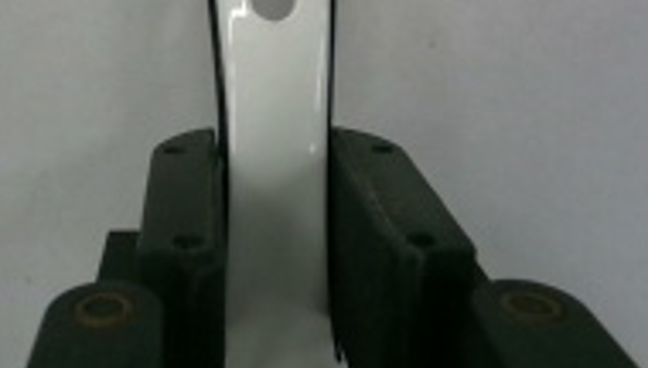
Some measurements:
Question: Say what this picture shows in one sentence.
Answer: Two dark gripper jaws are on either side of a long, shiny, whitish strip-like object with a grey round mark near the top, against a plain pale background.

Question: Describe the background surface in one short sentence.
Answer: It is a plain, pale grey surface.

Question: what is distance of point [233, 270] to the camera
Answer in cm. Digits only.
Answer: 8.9

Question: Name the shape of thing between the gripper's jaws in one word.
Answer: Strip

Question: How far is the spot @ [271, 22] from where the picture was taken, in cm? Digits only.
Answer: 8.8

